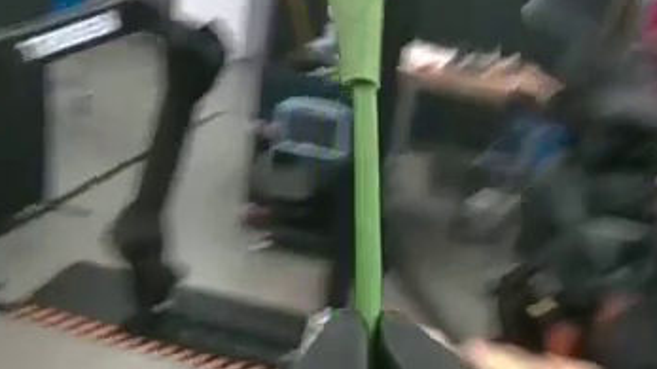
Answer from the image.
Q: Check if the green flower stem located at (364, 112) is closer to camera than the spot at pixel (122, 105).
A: yes
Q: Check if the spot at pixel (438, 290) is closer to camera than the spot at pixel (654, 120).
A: no
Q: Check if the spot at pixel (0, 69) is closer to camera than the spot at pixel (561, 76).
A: no
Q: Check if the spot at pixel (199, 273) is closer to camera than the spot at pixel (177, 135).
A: no
